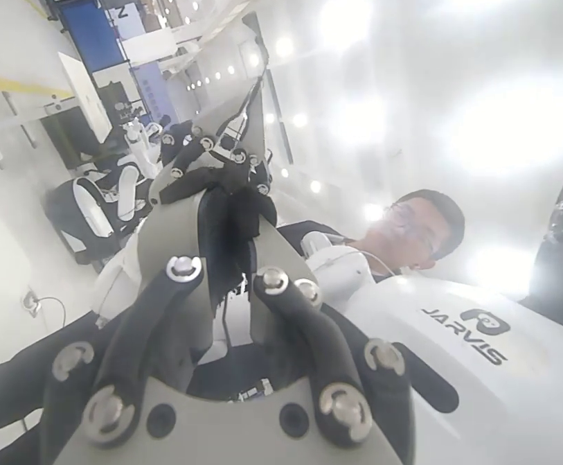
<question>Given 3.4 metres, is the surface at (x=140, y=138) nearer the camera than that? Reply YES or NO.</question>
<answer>YES</answer>
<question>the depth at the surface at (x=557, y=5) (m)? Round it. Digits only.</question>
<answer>3.0</answer>
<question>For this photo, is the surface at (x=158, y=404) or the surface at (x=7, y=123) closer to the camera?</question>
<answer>surface at (x=158, y=404)</answer>
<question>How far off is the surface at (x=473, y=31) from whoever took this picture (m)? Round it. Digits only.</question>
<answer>3.5</answer>
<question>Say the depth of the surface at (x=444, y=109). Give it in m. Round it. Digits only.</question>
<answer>4.0</answer>
